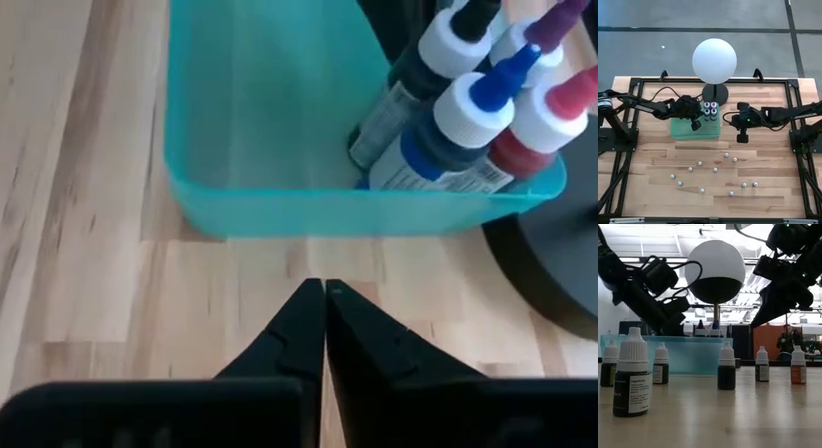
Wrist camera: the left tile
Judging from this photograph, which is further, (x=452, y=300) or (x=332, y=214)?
(x=452, y=300)

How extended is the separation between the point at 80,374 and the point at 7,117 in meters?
0.14

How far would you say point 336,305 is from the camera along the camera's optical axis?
0.09 m

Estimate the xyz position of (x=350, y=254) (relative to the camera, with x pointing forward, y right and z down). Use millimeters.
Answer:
(226, 28, 17)

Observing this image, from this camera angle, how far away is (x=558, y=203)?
0.24 meters

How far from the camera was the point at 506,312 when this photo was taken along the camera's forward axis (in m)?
0.24

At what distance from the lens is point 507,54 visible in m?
0.17

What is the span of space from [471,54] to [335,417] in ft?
0.57

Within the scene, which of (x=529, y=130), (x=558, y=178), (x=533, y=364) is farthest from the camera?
(x=533, y=364)

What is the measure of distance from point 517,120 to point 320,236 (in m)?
0.11

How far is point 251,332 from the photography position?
0.643 feet

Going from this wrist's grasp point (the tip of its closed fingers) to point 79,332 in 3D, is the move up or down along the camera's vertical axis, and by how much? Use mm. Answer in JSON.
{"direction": "down", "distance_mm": 30}

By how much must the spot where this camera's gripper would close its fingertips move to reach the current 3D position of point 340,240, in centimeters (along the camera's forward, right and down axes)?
(11.8, 1.6, -1.0)

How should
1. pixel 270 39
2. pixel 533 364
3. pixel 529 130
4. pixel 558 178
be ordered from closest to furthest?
pixel 529 130, pixel 558 178, pixel 533 364, pixel 270 39

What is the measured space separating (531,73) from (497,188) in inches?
1.93

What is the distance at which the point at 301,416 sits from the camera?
0.118 ft

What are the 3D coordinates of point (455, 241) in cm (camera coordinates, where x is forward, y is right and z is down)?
(24.8, 9.4, 1.1)

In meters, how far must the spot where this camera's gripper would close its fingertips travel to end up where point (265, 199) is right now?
0.06

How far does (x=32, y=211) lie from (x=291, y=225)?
0.13 meters

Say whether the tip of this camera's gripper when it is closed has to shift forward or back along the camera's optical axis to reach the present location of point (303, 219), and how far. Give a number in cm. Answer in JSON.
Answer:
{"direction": "forward", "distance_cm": 8.2}

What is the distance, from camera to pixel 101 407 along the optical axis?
0.04m

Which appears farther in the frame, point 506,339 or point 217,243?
point 506,339

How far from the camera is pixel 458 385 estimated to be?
39mm

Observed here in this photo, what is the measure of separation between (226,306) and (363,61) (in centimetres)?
19.6

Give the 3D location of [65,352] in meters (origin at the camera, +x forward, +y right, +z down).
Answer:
(0.172, -0.102, 0.056)

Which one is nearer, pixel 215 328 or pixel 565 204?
pixel 215 328

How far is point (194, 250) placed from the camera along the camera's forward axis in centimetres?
20.4
